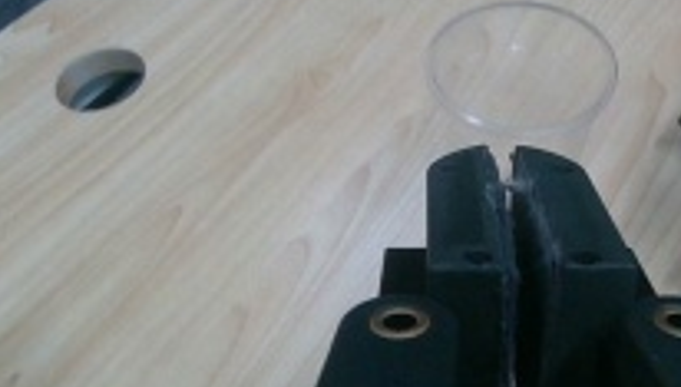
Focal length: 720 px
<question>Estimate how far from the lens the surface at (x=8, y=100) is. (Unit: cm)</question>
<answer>42.1 cm</answer>
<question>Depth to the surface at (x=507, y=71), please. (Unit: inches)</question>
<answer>11.7 in</answer>
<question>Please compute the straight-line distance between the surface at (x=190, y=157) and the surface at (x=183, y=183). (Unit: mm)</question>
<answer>17 mm</answer>
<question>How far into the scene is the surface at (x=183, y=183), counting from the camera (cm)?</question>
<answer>36.8 cm</answer>
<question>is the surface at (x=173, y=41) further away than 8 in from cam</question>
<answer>Yep</answer>
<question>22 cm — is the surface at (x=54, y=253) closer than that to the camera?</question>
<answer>Nope</answer>
